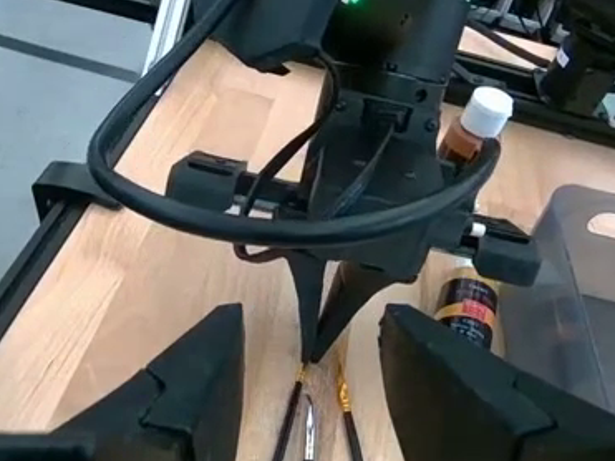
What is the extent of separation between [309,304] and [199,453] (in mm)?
223

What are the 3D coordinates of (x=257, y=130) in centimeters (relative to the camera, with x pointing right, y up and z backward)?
(-4.2, 8.2, -44.1)

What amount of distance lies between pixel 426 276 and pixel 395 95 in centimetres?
16.7

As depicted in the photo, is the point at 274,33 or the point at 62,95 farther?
the point at 62,95

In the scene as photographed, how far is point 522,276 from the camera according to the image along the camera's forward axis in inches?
10.37

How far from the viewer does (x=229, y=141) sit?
42.3cm

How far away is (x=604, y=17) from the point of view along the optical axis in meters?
0.46

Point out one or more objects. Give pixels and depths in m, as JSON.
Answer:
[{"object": "white cap", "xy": [486, 110], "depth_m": 0.347}]

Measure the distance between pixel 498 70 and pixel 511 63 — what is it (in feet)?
0.16

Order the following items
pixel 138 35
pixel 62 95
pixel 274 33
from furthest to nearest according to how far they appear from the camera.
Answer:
pixel 138 35
pixel 62 95
pixel 274 33

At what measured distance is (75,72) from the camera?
1849mm

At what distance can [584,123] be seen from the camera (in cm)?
52.3

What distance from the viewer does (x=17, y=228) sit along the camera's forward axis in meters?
1.35

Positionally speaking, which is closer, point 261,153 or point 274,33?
point 274,33

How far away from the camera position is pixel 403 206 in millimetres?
171

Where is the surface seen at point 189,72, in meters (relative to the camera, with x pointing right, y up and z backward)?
(-0.106, 0.142, -0.476)

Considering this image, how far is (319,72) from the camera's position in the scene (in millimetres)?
520

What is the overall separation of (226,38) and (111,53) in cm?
200.0
